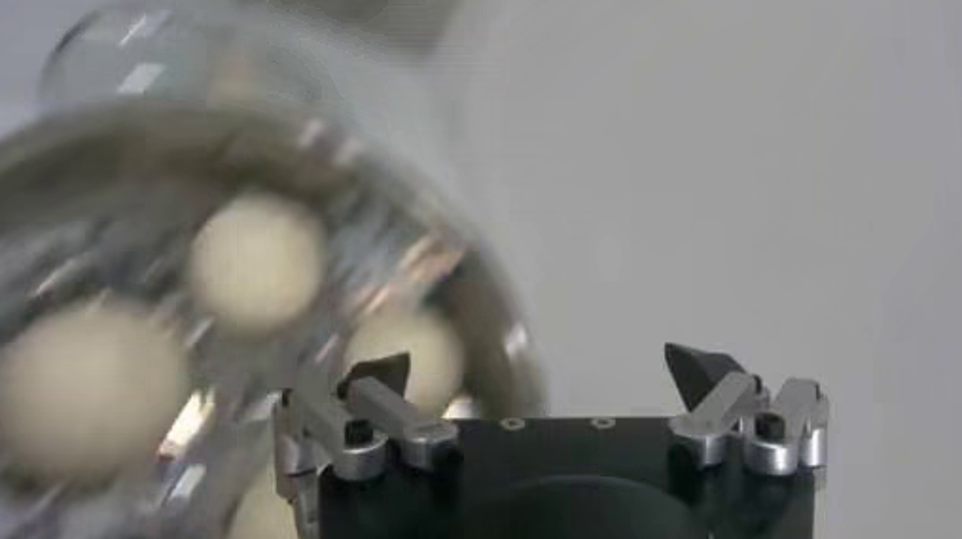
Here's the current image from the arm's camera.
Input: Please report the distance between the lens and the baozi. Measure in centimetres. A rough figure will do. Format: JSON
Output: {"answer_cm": 35}
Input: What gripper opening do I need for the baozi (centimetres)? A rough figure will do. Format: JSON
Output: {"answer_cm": 7}
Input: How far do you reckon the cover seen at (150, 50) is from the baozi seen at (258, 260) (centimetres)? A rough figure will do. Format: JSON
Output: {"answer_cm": 41}
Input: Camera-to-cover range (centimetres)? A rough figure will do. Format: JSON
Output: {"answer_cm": 63}
